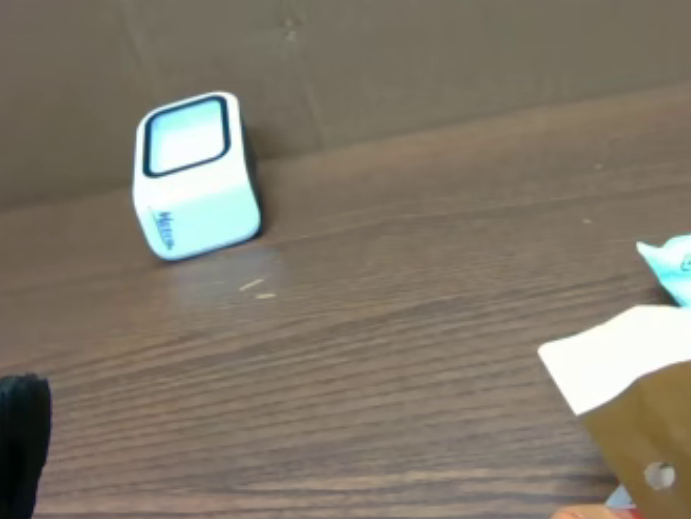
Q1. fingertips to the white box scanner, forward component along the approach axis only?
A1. 39.2 centimetres

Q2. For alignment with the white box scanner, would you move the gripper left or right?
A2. Left

